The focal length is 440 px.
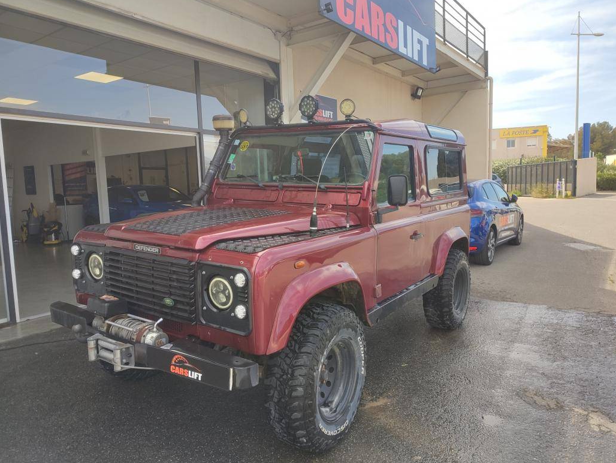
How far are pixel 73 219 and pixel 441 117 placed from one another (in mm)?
12051

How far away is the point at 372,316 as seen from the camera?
3175 mm

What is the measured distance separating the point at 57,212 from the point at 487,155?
43.2 feet

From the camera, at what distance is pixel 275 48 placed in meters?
8.04

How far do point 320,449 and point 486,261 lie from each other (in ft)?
21.3

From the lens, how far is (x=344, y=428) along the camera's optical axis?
272 centimetres

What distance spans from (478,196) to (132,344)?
715cm

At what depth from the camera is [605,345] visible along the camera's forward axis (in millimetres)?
4278

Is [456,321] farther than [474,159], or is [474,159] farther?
[474,159]

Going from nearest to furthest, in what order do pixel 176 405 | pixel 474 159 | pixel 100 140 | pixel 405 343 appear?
1. pixel 176 405
2. pixel 405 343
3. pixel 100 140
4. pixel 474 159

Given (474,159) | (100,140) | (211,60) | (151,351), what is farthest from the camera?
(474,159)

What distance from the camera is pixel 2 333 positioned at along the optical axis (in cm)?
485

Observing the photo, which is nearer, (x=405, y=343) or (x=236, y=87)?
(x=405, y=343)

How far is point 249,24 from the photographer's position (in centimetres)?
745

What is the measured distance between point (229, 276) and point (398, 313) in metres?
3.58

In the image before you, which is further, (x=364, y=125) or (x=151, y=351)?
(x=364, y=125)

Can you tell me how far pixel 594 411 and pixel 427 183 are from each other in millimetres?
2180

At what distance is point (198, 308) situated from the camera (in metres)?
2.41

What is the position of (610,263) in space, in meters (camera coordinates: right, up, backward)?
(5.45, -0.58, -7.96)

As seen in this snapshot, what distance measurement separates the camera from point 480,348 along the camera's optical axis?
427cm

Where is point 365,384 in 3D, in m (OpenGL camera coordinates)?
(0.47, -1.23, -3.55)

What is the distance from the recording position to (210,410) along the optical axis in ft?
10.3

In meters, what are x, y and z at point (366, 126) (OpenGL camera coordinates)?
(0.45, 0.80, -3.39)
